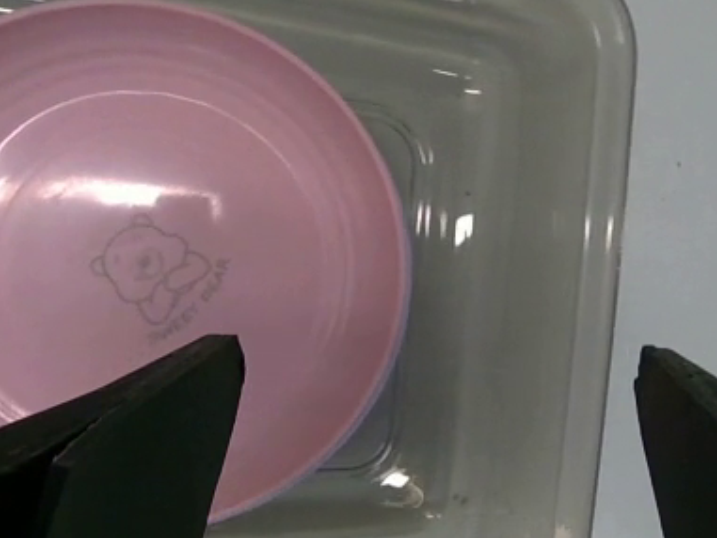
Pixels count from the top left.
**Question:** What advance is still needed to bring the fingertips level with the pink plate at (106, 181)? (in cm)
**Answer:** 12.3 centimeters

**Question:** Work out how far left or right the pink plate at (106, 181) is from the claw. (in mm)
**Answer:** 132 millimeters to the left

